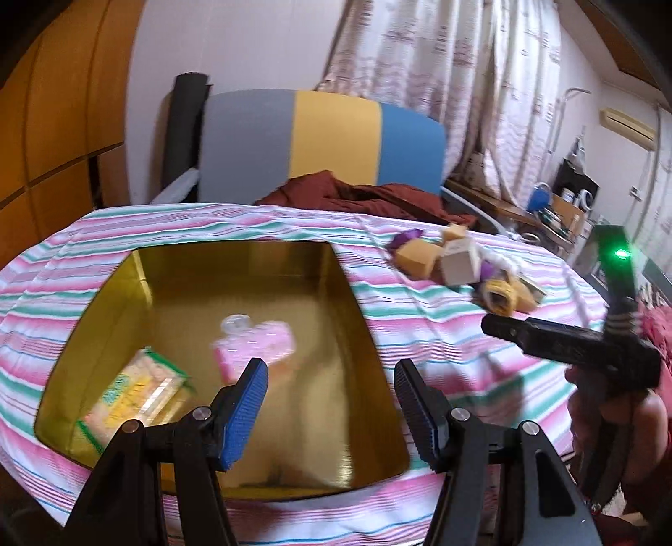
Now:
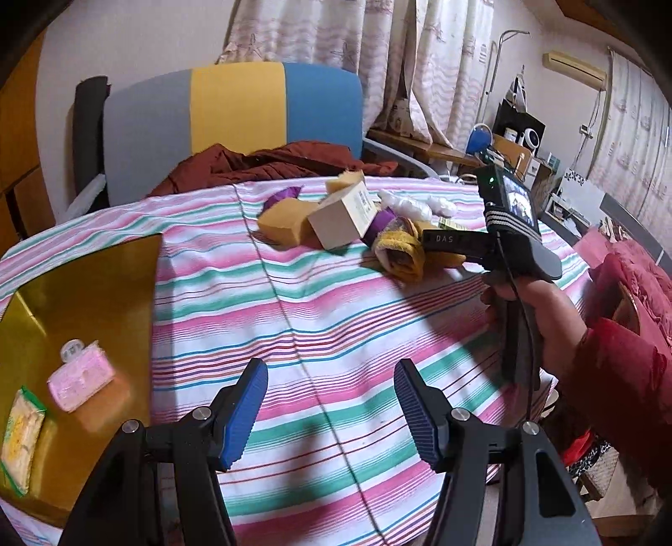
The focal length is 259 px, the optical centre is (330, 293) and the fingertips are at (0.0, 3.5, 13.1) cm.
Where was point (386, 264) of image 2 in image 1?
[489, 303]
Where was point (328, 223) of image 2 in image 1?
[455, 266]
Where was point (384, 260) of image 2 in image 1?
[489, 301]
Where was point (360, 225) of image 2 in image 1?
[476, 272]
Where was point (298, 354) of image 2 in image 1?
[445, 356]
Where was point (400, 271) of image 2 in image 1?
[497, 310]
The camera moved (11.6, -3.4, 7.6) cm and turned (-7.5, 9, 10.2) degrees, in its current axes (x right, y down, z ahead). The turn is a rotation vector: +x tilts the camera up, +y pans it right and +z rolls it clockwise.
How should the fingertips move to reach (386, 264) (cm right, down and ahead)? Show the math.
Match in image 1: (489, 303)
Lens distortion: too large to triangulate
Depth ≈ 28.6 cm
Right of the camera ≈ 6.3 cm
Down from the camera ≈ -3.3 cm
Offset = (right, down, depth) - fingertips = (6.3, -3.3, 28.6) - (0.0, 3.5, 13.1) = (6.3, -6.8, 15.5) cm
Between the fingers? no
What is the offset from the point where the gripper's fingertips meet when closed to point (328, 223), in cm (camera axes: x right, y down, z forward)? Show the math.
Match in image 1: (455, 266)
Lens distortion: too large to triangulate
Depth ≈ 28.7 cm
Right of the camera = (x - centre x) * depth / focal length = (328 - 330) * 28.7 / 259 = -0.2 cm
Down from the camera = (y - centre y) * depth / focal length = (223 - 293) * 28.7 / 259 = -7.8 cm
Offset = (right, down, depth) - fingertips = (-0.2, -7.8, 28.7) - (0.0, 3.5, 13.1) = (-0.2, -11.3, 15.6) cm
Between the fingers? no
